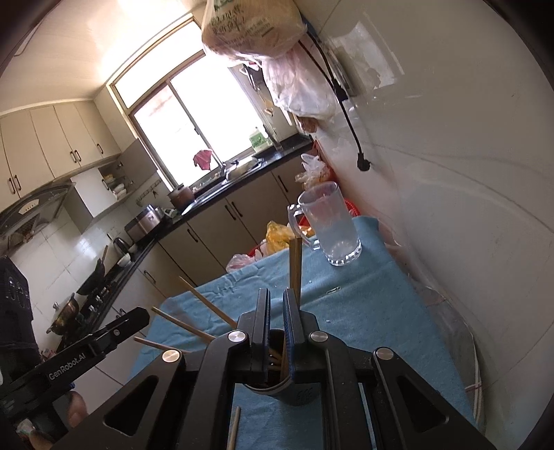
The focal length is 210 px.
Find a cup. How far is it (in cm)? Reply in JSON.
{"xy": [322, 204], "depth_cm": 35.3}
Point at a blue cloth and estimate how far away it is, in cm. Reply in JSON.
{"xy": [376, 310], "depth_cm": 29.0}
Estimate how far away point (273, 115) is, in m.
1.565
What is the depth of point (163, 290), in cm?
144.5
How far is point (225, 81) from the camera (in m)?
1.511
